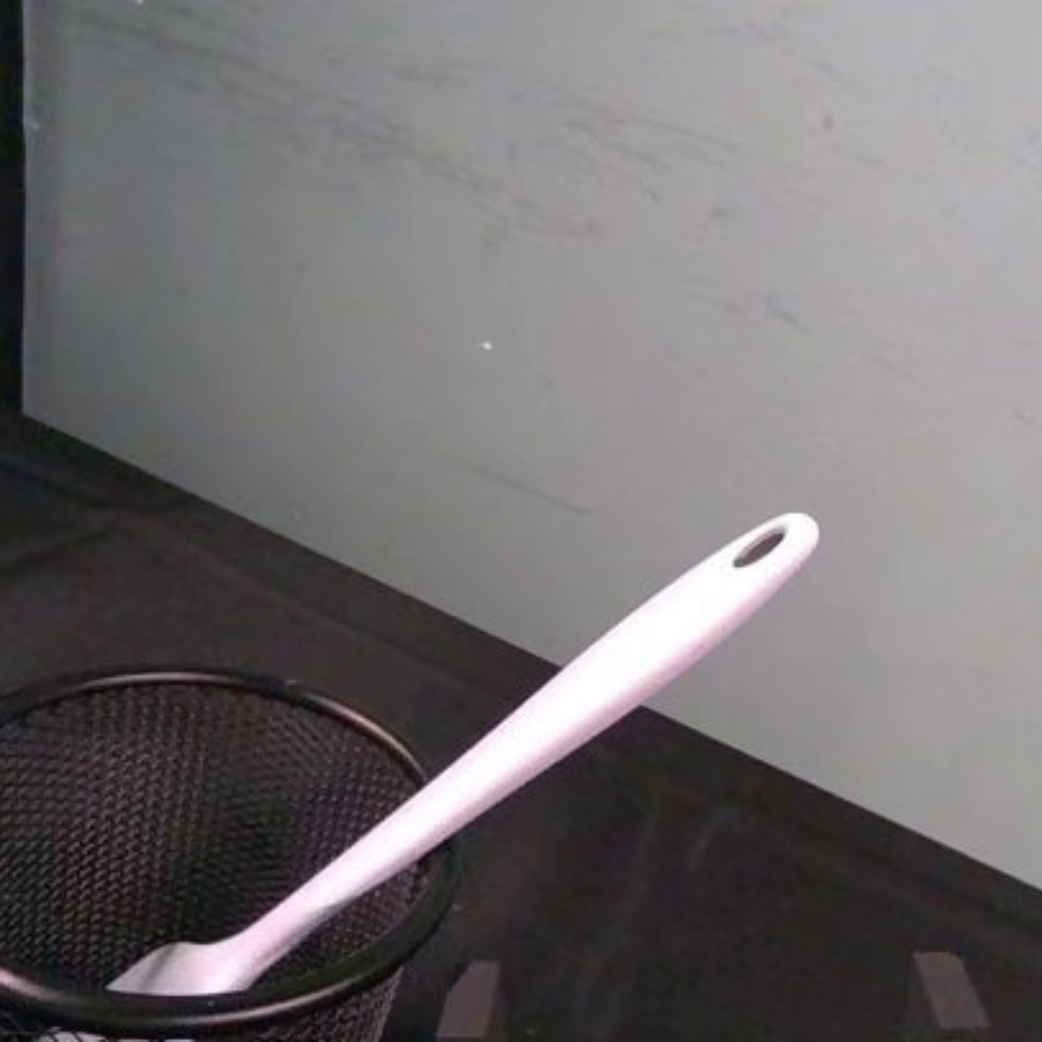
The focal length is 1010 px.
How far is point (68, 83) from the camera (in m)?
0.77
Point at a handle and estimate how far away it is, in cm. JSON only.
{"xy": [686, 617], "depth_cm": 17.5}
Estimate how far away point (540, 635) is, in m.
0.81
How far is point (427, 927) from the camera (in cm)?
16.3
